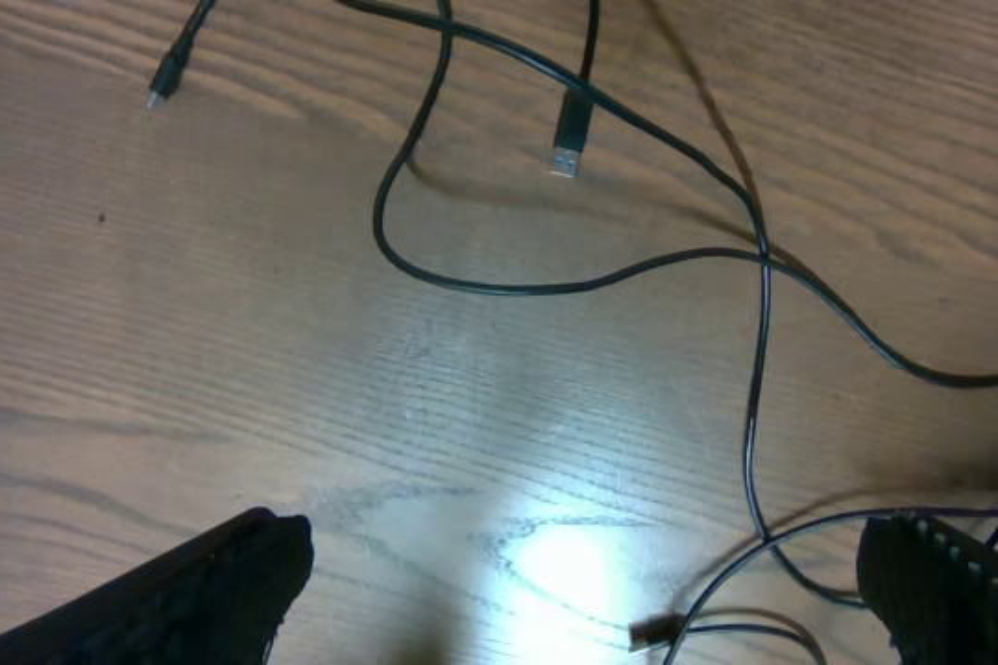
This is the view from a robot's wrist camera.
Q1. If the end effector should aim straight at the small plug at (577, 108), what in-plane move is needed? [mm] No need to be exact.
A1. left: 5, up: 41

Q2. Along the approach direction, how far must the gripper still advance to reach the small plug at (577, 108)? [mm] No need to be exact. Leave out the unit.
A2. 247

